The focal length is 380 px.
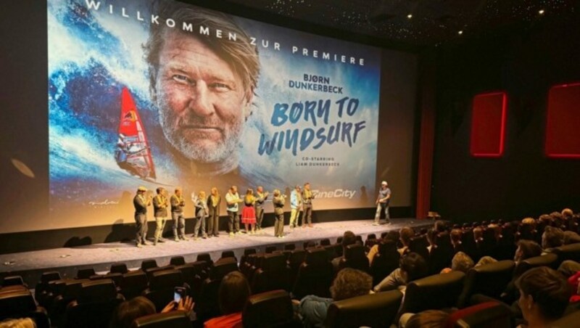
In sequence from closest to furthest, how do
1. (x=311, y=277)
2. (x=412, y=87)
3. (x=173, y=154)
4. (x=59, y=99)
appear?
(x=311, y=277) < (x=59, y=99) < (x=173, y=154) < (x=412, y=87)

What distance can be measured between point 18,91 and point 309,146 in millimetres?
7050

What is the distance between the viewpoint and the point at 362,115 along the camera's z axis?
1223 centimetres

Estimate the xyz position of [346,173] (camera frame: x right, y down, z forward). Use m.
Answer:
(1.78, 0.31, 12.02)

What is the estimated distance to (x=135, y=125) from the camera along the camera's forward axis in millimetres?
8555

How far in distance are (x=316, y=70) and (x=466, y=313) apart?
10180 millimetres

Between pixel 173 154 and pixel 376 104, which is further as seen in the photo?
pixel 376 104

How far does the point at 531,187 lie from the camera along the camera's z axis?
1065 cm

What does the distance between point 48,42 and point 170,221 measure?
4.45 m

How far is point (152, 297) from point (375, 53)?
1079cm

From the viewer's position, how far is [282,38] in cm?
1061

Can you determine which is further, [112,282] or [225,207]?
[225,207]

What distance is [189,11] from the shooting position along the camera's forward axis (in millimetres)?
9070

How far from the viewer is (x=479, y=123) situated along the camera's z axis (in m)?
12.0

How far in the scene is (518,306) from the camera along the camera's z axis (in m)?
2.92

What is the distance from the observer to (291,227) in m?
10.4

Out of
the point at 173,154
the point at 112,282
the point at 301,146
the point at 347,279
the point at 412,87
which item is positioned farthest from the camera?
the point at 412,87

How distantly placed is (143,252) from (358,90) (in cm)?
796

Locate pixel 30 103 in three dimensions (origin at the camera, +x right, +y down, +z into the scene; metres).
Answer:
(-5.00, -1.17, 7.41)

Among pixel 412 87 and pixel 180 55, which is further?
pixel 412 87

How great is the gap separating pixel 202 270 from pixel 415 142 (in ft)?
34.8

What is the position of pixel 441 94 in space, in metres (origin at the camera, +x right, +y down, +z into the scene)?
(5.19, -2.38, 13.20)

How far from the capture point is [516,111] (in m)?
11.0
